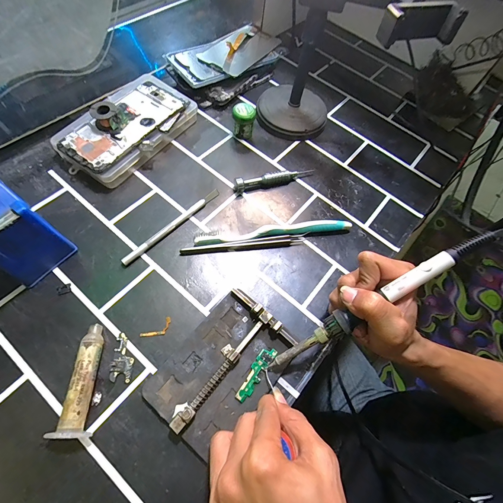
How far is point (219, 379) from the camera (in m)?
0.248
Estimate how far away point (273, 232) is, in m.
0.326
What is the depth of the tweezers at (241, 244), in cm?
32.3
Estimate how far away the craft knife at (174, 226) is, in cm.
32.8
